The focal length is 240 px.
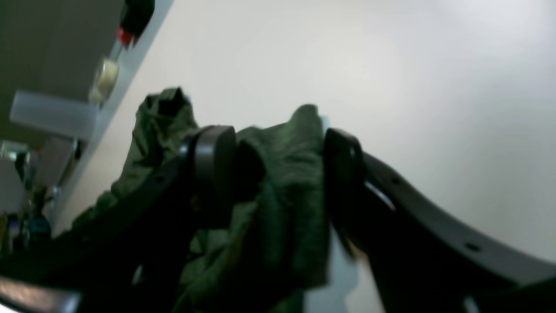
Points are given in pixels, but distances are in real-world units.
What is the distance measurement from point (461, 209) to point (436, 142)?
1.27 inches

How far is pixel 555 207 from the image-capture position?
0.086m

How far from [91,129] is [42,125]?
0.088 m

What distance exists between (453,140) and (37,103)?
28.49 inches

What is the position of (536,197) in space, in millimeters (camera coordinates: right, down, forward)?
(99, 16, 90)

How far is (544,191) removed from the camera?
0.088m

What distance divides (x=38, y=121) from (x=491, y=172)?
734 mm

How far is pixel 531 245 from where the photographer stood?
0.288 feet

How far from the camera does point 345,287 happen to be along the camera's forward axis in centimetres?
12.3

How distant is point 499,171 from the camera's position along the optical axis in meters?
0.098

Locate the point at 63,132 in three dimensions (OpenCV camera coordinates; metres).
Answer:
(-0.481, -0.054, 0.526)

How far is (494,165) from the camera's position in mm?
99

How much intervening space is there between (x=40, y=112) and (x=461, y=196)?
0.726 metres

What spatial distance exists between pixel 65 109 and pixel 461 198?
70.9 centimetres

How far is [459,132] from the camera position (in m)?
0.110

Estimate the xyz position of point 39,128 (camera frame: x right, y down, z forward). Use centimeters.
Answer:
(-51.8, -6.1, 50.7)

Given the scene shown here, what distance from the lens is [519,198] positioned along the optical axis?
0.303 ft

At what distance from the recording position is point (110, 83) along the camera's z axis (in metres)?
0.494
